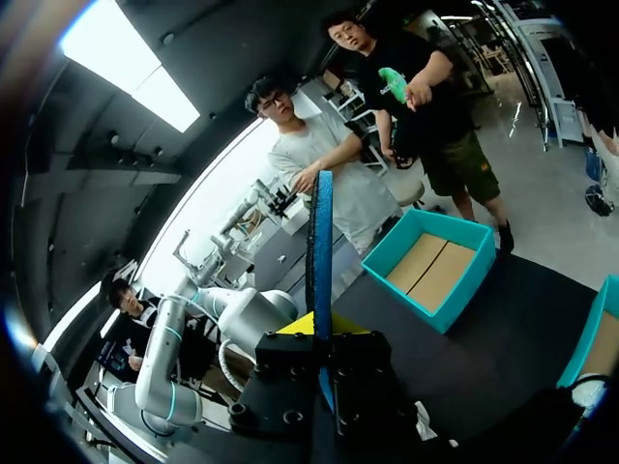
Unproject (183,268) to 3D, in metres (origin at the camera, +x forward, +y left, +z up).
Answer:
(4.118, 3.507, -0.751)

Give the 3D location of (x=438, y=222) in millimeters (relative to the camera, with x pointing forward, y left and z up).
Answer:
(638, -402, 54)

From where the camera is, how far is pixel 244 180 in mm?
4189

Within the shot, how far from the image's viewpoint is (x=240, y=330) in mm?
269

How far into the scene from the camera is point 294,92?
3989mm

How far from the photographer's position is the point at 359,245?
3.511 ft

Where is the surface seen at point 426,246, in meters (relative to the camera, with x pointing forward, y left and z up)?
(0.735, -0.401, -0.032)

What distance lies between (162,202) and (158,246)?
3.632ft

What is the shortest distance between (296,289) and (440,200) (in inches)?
71.51

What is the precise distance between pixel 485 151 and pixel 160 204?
20.791 feet

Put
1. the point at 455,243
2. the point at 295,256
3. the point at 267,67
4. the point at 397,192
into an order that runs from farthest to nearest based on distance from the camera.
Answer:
the point at 267,67, the point at 397,192, the point at 295,256, the point at 455,243

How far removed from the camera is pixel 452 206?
5.941 feet

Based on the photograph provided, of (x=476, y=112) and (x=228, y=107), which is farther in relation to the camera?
(x=228, y=107)

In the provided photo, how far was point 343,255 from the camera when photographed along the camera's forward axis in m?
1.123

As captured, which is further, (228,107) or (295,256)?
(228,107)

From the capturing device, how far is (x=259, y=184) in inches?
59.12

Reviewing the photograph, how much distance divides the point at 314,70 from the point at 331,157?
15.071 ft

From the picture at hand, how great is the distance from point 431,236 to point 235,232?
429.6cm

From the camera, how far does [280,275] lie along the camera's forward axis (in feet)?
5.061

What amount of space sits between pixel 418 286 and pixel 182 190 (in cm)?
495.5

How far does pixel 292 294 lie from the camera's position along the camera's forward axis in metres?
1.275

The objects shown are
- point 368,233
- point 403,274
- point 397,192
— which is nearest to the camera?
point 403,274

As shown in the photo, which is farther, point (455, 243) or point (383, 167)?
point (383, 167)
